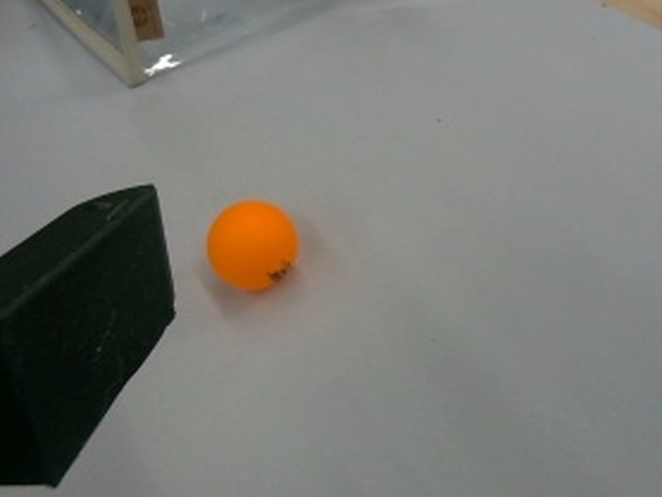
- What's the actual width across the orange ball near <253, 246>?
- 0.039 m
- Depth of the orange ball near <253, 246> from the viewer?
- 0.220 m
